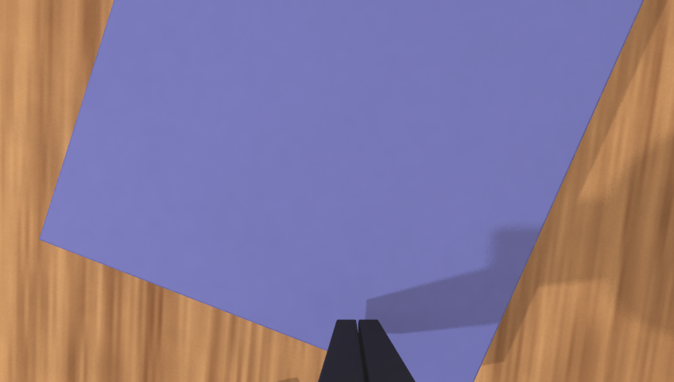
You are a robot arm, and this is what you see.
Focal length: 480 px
### From the camera's point of view, is the box near (x=335, y=157) more than 7 centimetres away?
yep

### What's the distance between the spot at pixel (x=434, y=343) and the spot at pixel (x=236, y=144)? Answer in a sentence.
The spot at pixel (x=236, y=144) lies at a distance from the spot at pixel (x=434, y=343) of about 10.0 centimetres.

### what depth is the spot at pixel (x=630, y=216) at
Answer in a sentence.
The spot at pixel (x=630, y=216) has a depth from the camera of 18.9 centimetres.

